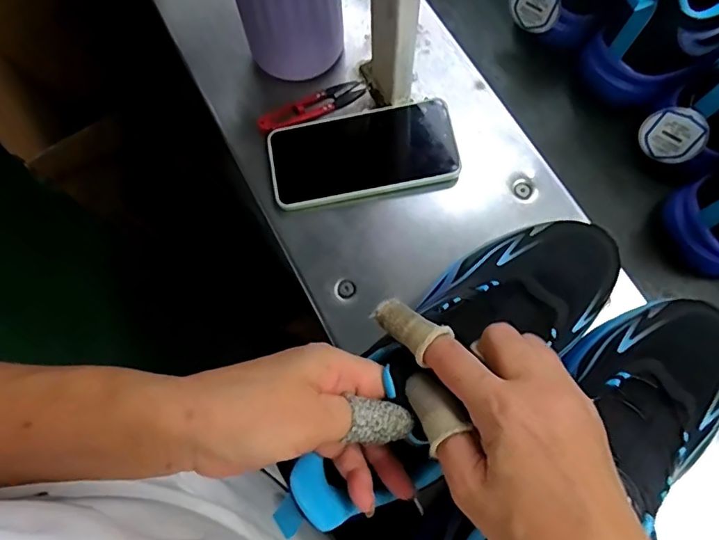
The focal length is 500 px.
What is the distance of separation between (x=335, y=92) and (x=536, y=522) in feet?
1.27

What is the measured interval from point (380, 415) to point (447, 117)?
0.29 meters

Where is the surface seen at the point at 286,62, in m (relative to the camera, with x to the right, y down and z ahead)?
(-0.065, -0.183, 0.444)

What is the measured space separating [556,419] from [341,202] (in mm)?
274

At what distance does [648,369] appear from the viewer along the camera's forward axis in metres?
0.31

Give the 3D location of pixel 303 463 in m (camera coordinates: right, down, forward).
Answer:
(-0.030, 0.104, 0.269)

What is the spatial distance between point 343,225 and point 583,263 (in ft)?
0.64

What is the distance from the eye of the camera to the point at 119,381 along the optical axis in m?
0.23

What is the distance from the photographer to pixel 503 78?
49.8 centimetres

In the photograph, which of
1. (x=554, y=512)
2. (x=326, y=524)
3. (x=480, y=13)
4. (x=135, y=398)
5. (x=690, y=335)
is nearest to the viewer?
(x=554, y=512)

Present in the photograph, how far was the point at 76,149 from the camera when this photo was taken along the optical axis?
2.506 feet

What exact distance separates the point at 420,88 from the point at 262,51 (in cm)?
14.6

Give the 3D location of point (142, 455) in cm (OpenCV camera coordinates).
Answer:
(-9.7, 8.3, 22.4)

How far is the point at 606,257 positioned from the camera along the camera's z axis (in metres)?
0.36

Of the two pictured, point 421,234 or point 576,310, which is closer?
point 576,310

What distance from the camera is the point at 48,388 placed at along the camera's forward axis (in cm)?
22.4

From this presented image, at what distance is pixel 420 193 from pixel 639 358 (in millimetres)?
211

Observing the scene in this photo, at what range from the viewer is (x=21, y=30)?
35.63 inches

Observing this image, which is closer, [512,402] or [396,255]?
[512,402]

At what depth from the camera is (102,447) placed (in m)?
0.22

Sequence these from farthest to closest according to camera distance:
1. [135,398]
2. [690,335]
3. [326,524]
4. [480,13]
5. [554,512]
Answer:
[480,13], [690,335], [326,524], [135,398], [554,512]

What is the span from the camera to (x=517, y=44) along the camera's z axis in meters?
0.52

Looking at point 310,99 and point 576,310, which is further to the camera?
point 310,99
